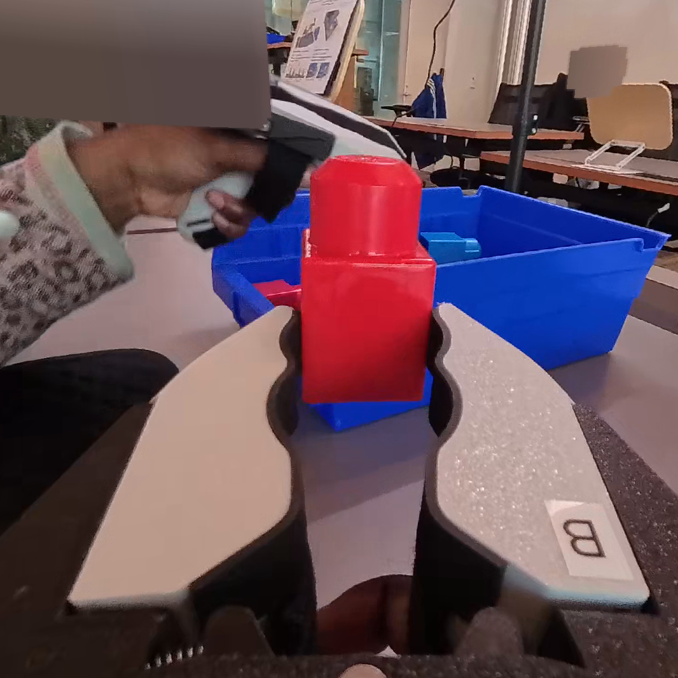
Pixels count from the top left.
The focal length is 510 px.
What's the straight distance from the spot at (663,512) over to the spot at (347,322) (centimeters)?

7.3

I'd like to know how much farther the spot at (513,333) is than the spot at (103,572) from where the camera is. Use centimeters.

27.7

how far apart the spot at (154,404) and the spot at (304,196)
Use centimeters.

37.2

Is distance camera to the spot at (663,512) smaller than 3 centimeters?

No

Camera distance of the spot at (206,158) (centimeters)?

28.4

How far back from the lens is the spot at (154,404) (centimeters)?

9.4

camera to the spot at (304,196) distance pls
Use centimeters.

44.2

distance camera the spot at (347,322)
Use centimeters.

12.1

